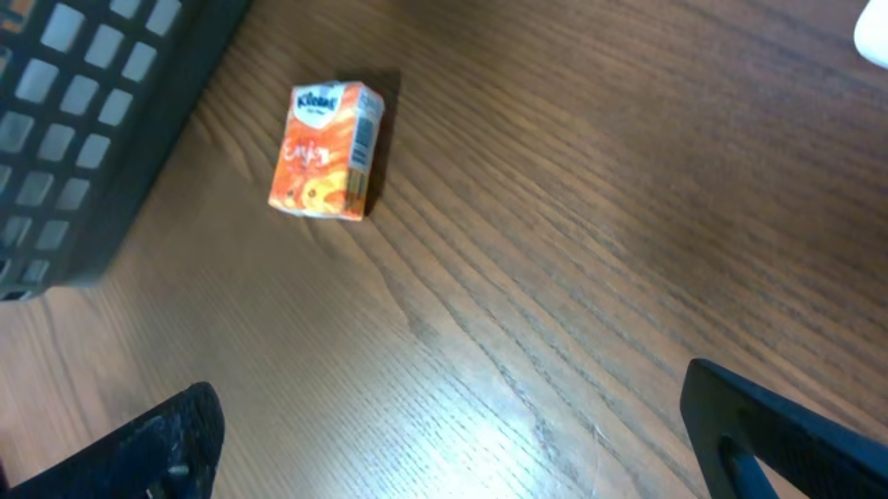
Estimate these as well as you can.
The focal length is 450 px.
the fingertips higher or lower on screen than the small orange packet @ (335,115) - lower
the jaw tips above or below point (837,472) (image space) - above
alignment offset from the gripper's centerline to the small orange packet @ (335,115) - 0.059m to the left, 0.034m up
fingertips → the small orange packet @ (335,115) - 0.197m
